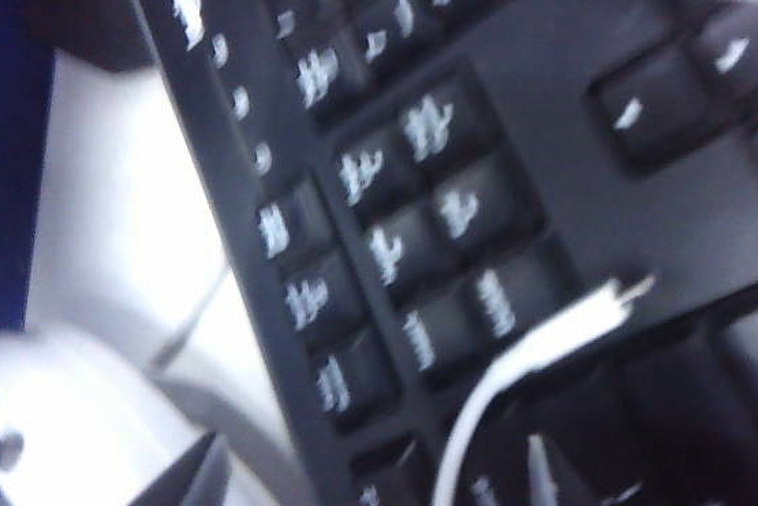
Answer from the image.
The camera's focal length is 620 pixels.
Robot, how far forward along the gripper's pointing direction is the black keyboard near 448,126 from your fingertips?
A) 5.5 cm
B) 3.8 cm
A

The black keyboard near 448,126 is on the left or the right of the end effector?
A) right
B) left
A

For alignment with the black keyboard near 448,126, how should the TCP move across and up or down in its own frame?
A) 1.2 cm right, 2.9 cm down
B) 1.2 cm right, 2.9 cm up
B

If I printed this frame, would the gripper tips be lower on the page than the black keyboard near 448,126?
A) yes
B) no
A

